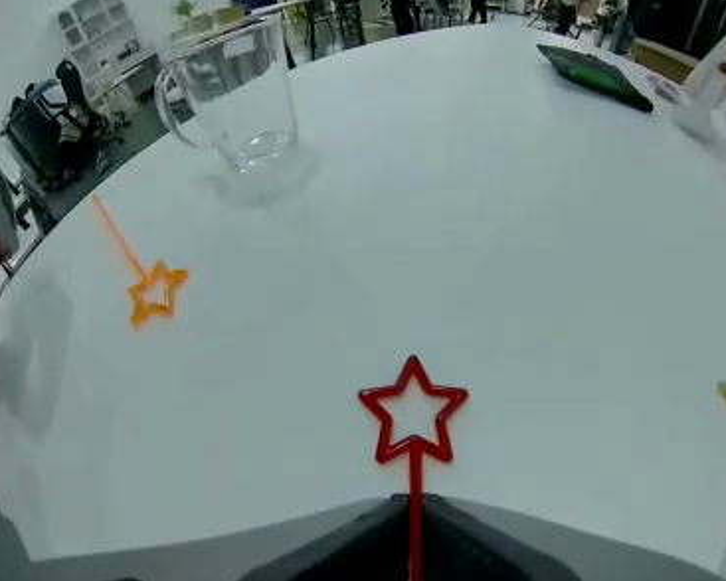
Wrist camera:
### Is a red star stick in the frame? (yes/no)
yes

